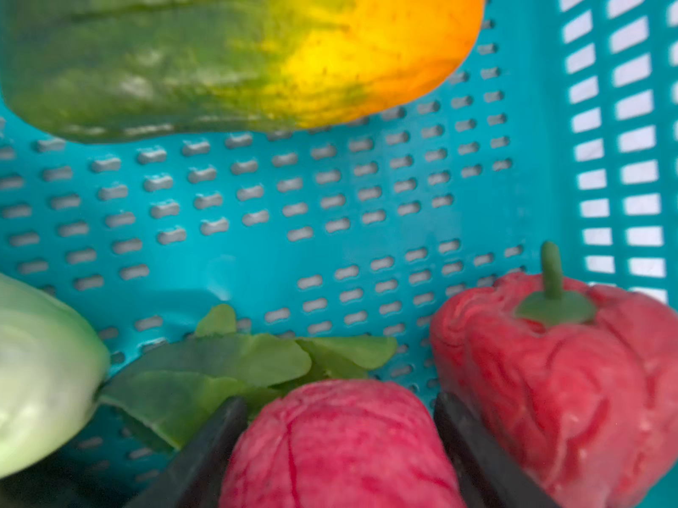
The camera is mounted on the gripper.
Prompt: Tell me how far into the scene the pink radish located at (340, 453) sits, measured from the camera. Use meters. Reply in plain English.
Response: The pink radish located at (340, 453) appears at a camera distance of 0.061 meters.

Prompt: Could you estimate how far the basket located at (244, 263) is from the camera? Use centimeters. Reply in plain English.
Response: The basket located at (244, 263) is at a depth of 10.8 centimeters.

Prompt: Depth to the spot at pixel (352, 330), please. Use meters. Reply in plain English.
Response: The camera is separated from the spot at pixel (352, 330) by 0.118 meters.

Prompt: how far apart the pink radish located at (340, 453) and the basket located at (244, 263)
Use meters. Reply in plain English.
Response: In the real scene, the pink radish located at (340, 453) and the basket located at (244, 263) are separated by 0.070 meters, point to point.

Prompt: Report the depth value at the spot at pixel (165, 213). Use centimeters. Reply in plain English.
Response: The spot at pixel (165, 213) sits 10.2 centimeters from the camera.

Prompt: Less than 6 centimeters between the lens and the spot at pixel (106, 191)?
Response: No

